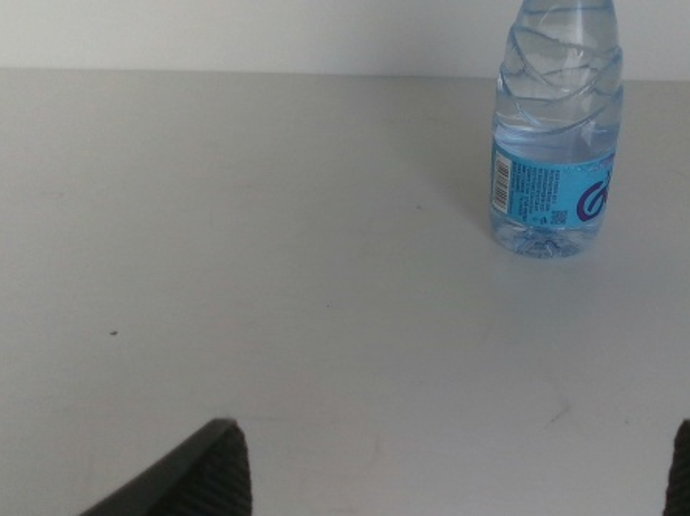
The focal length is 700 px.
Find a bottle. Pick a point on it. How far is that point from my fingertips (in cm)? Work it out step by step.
Where the fingertips would meet: pixel (463, 465), depth ≈ 11.9 cm
Bottle: pixel (557, 110), depth ≈ 33.8 cm
Forward = object depth - fingertip depth = 33.8 - 11.9 = 21.9 cm
Right of the fingertips ≈ 5.7 cm
Down from the fingertips ≈ -11.2 cm
Straight-line distance = √(forward² + right² + down²) = √(21.9² + 5.7² + (-11.2)²) = 25.2 cm
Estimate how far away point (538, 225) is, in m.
0.37
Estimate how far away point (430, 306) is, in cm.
36.7
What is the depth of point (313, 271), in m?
0.39
